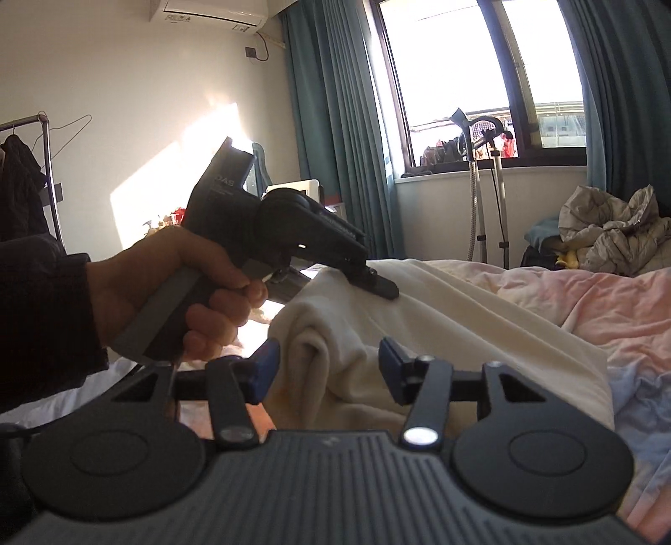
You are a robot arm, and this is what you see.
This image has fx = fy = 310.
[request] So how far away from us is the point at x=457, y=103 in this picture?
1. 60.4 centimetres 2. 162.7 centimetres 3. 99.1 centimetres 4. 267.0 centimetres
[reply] 2
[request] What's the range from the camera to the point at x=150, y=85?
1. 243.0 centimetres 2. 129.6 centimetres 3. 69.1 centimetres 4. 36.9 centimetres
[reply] 2
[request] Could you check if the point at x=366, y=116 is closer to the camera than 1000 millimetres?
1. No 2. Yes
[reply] 1
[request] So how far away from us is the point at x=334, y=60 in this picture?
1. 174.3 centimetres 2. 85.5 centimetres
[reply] 1
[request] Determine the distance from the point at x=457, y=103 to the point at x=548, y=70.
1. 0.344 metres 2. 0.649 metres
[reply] 2
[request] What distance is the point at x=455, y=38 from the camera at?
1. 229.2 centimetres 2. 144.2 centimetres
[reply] 2
